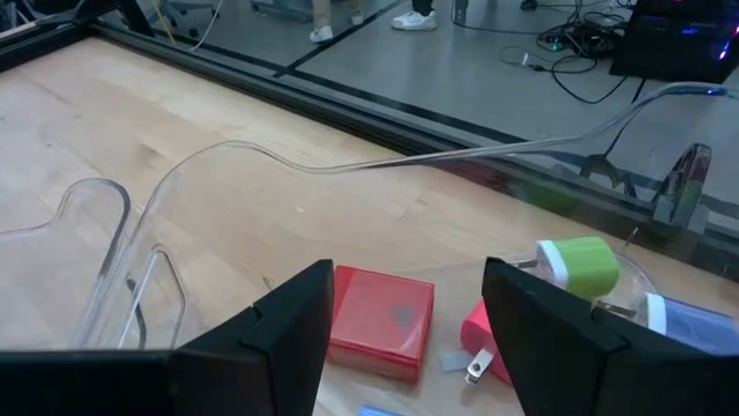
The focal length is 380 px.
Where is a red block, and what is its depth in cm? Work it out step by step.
Location: (381, 324)
Opposite edges: (368, 371), (387, 274)
Apparent span = √((387 − 368)² + (371 − 274)²) = 99 px
Real span ≈ 5.0 cm
Distance from the camera = focal length × real span ÷ apparent span = 380 × 5.0 ÷ 99 = 19.2 cm
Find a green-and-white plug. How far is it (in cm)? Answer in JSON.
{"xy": [577, 266], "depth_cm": 18.5}
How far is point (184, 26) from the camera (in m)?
2.873
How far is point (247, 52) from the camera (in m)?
2.481
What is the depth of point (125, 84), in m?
0.451
